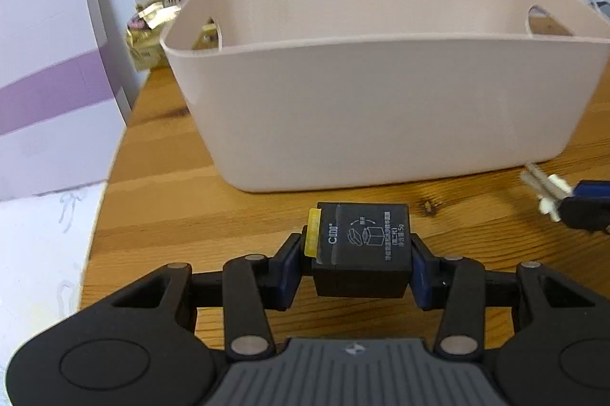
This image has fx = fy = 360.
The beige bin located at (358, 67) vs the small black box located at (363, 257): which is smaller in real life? small black box
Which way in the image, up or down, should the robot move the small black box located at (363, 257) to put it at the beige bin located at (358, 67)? up
